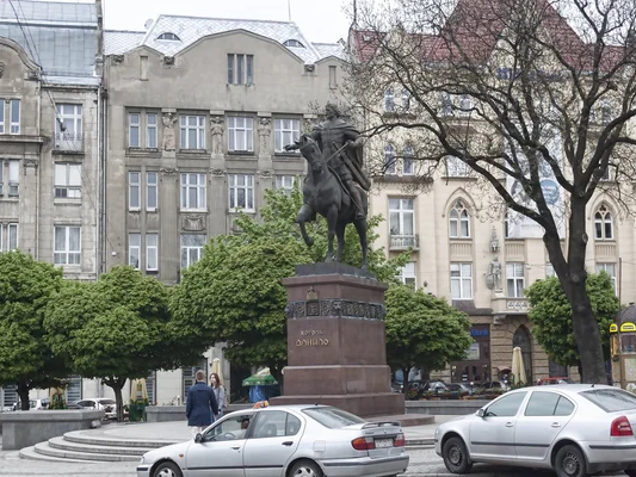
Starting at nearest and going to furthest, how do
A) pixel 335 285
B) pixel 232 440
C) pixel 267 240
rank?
1. pixel 232 440
2. pixel 335 285
3. pixel 267 240

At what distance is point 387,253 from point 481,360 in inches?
284

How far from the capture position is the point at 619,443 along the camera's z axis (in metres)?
14.1

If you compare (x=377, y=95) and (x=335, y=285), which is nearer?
(x=335, y=285)

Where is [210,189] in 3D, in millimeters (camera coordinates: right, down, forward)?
(-5276, -2433, 52135)

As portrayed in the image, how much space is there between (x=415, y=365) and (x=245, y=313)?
9.63m

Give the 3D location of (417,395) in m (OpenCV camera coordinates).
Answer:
(3.92, 6.21, 41.86)

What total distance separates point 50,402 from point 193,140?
16.2 meters

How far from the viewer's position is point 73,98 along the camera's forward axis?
168 feet

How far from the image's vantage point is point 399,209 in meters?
53.9

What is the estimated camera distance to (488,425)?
1585 cm

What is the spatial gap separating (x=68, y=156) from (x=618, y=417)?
40.4 meters

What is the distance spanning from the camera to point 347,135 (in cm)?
2229

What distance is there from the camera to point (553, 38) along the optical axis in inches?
1003

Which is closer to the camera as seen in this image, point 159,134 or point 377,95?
point 377,95

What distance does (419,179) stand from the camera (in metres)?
29.0

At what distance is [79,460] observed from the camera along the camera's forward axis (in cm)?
2161

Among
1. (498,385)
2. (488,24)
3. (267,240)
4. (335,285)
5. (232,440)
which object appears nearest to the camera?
(232,440)

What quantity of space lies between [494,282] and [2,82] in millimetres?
25897

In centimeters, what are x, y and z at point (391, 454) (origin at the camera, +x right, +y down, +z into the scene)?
(102, 298, 1455)

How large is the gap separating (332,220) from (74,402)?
29988 mm

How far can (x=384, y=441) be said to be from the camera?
14497mm
